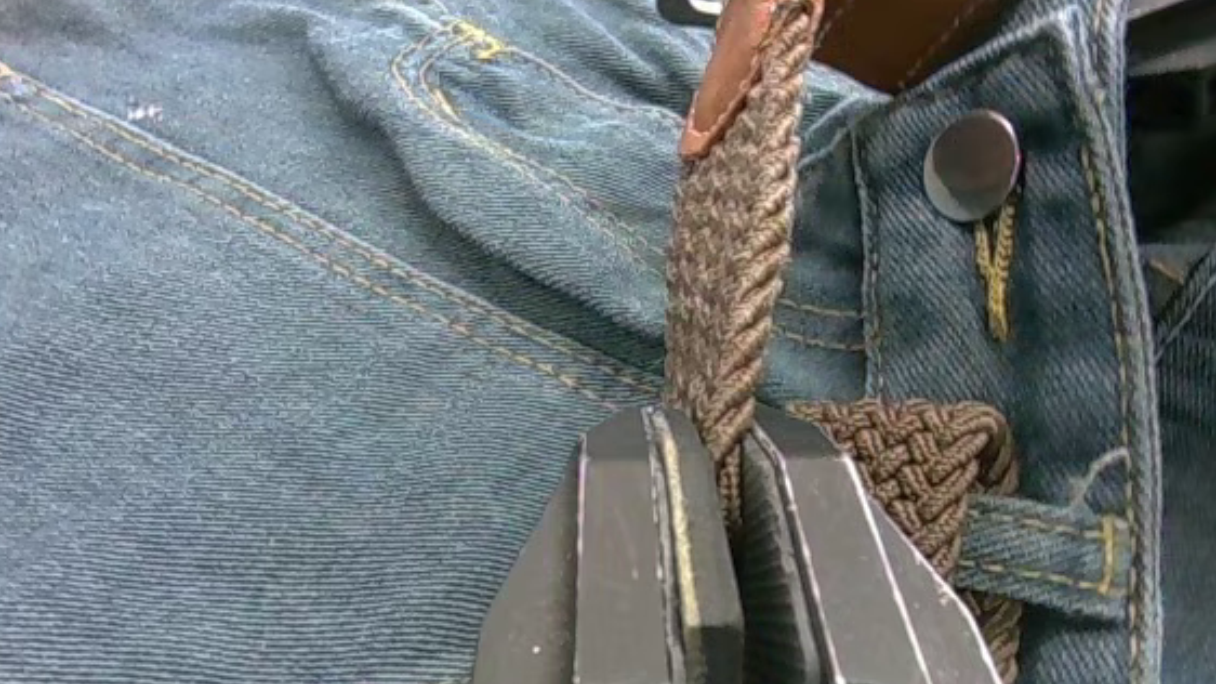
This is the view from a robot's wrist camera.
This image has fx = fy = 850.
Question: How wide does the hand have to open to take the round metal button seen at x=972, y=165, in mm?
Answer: about 16 mm

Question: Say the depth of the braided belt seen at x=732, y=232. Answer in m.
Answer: about 0.091 m

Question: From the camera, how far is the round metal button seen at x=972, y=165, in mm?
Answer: about 128 mm

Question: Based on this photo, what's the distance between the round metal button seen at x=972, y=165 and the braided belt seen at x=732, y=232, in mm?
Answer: about 58 mm

